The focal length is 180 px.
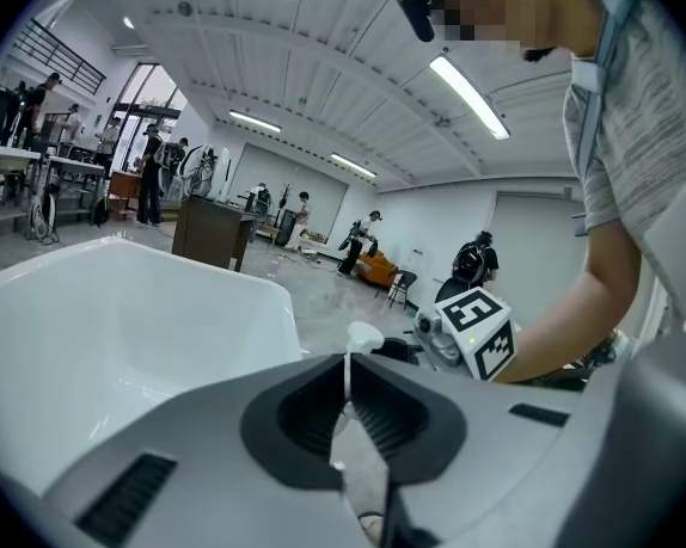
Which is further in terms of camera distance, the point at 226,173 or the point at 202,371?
the point at 226,173

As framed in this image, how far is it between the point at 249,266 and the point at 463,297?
8.795ft

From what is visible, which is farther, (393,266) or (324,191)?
(324,191)

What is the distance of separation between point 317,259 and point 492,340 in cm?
475.7

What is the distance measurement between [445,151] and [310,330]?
11.406ft

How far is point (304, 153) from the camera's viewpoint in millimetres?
4356

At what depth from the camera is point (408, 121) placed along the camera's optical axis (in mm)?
2166

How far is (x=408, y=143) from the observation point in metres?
2.77

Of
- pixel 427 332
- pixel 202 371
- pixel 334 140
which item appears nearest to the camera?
pixel 427 332

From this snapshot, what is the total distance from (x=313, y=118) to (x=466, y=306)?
4.17m

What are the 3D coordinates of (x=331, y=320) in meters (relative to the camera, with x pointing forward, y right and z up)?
(1.846, -0.118, -0.485)

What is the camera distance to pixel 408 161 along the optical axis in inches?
134.20

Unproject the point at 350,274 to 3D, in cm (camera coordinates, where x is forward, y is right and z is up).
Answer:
(426.7, 18.4, -0.1)

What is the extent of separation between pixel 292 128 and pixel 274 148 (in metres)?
1.02

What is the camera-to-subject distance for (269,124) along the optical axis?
294.0cm

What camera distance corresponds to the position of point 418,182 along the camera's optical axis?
3839 mm

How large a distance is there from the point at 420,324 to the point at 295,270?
304.3 cm

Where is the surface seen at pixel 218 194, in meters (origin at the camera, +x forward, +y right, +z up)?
(1.108, -0.918, 0.581)

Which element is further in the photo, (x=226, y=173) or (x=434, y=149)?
(x=434, y=149)

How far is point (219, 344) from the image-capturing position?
0.58m

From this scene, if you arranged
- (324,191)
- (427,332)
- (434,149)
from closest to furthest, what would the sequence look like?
(427,332), (434,149), (324,191)

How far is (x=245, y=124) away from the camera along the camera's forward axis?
3.50 m

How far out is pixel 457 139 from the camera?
6.673 ft
